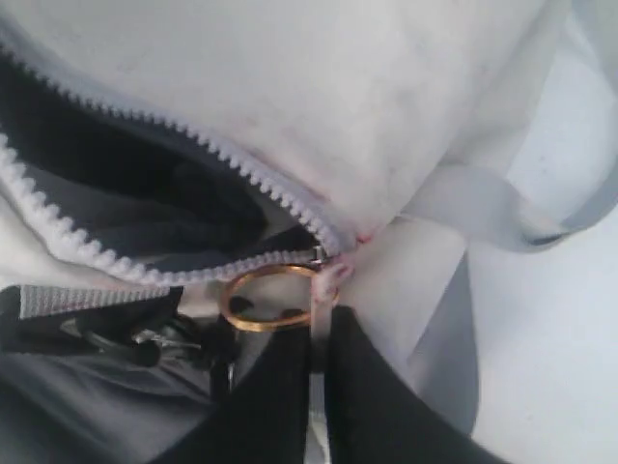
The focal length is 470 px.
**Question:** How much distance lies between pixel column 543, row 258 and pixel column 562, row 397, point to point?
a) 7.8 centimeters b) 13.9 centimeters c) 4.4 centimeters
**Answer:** a) 7.8 centimeters

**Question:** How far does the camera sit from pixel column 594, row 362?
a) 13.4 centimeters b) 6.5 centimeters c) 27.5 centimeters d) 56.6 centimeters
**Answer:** c) 27.5 centimeters

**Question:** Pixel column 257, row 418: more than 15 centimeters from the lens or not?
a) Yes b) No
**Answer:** b) No

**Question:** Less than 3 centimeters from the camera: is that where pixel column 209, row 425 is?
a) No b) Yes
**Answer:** a) No

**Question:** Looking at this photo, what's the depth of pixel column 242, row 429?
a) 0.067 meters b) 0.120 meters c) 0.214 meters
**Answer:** a) 0.067 meters

